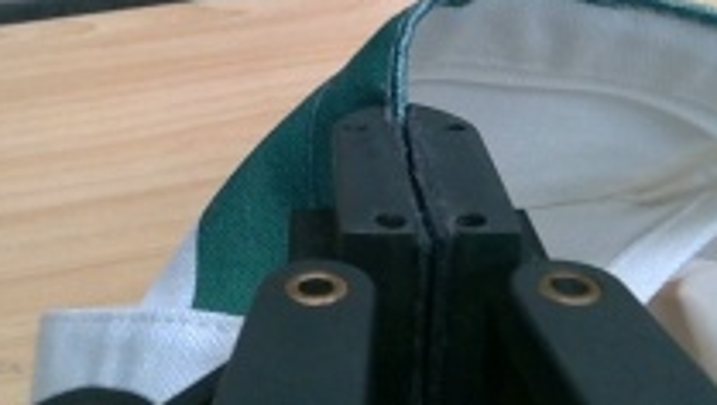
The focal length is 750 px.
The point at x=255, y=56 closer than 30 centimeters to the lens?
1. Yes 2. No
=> 2.
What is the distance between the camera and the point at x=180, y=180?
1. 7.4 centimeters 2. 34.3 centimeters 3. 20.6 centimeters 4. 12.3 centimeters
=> 2.
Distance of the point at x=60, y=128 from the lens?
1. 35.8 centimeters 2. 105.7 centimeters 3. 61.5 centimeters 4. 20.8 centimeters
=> 1.
